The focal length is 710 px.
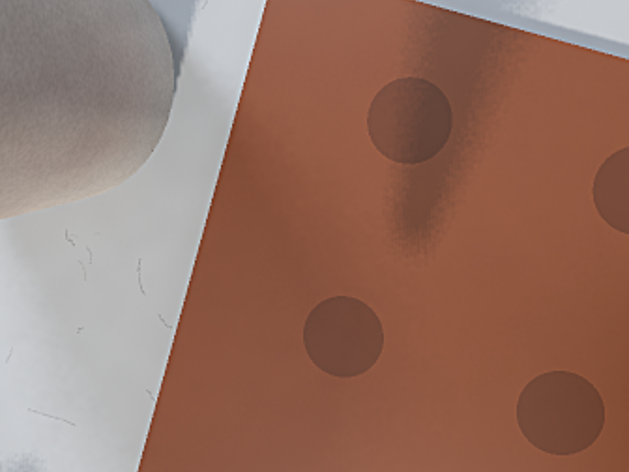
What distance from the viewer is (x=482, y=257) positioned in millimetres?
140

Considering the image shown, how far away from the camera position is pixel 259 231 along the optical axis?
0.497ft

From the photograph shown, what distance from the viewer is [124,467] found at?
0.166 m

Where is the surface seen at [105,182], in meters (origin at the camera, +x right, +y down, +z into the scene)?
(-0.042, -0.011, 0.151)

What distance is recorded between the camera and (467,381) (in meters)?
0.142

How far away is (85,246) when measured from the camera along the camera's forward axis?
0.541ft

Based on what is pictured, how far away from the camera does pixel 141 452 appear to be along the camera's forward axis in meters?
0.165

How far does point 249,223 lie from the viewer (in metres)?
0.152

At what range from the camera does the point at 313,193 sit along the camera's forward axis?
148 mm

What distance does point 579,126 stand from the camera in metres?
0.133
